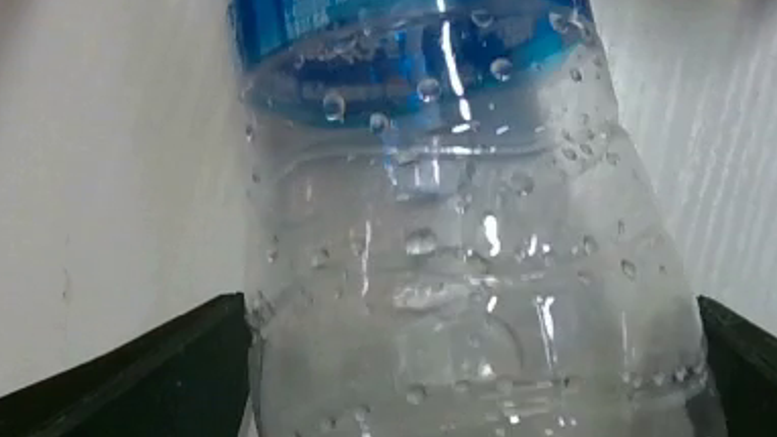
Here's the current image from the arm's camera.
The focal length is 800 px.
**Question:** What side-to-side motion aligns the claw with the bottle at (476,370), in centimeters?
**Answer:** right by 0.4 cm

